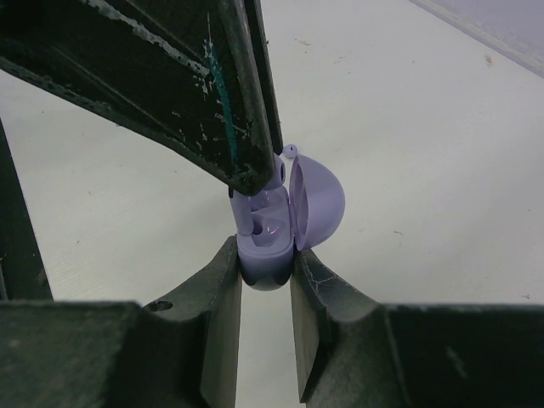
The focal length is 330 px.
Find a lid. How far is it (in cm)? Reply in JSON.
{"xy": [316, 191], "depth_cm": 11.4}
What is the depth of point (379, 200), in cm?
35.7
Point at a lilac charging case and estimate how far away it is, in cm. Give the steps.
Position in the image: (278, 221)
Opposite edges: (239, 257), (325, 166)
Apparent size = √((325 − 239)² + (257 − 166)²) = 125 px
Physical size ≈ 4.7 cm
Depth = focal length × physical size / apparent size = 330 × 4.7 / 125 = 12.4 cm
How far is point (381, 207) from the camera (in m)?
0.351
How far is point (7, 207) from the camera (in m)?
0.334
